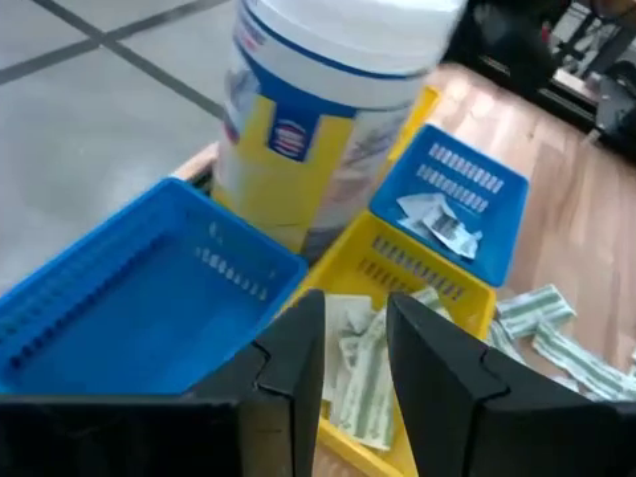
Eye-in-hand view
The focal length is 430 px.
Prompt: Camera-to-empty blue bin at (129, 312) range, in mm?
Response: 274

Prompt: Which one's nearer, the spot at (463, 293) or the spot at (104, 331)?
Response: spot at (104, 331)

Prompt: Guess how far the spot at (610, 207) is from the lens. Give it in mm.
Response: 514

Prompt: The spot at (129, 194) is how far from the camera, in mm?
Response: 1368

